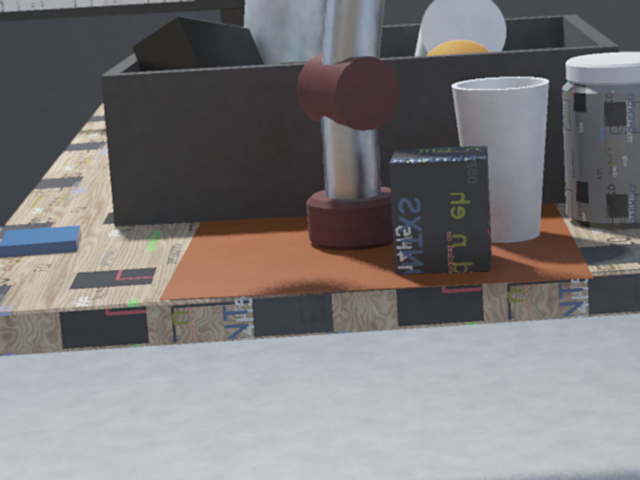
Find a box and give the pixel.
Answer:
(441,210)

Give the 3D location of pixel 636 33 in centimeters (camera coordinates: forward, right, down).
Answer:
(408.1, 78.4, -51.1)

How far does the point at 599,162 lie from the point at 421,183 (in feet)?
0.546

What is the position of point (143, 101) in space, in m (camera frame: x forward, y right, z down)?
(1.285, -0.138, -0.108)

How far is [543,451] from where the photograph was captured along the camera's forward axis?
3.120 m

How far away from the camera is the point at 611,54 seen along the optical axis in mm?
1217

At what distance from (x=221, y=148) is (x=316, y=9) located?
0.760 feet

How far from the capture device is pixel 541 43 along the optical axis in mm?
1548

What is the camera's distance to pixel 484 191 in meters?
1.068

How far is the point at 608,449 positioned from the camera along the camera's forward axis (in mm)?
3109

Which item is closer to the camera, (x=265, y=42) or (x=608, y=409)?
(x=265, y=42)

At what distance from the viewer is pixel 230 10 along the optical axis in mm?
1833

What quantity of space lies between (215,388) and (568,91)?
99.74 inches

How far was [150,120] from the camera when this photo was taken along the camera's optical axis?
128.8cm

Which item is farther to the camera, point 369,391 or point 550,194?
point 369,391

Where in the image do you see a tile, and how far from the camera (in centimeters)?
[40,241], 122.6 centimeters

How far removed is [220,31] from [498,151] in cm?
36.2

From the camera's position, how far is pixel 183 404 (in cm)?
354.5

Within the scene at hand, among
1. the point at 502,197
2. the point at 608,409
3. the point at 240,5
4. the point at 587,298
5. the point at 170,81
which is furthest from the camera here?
the point at 608,409
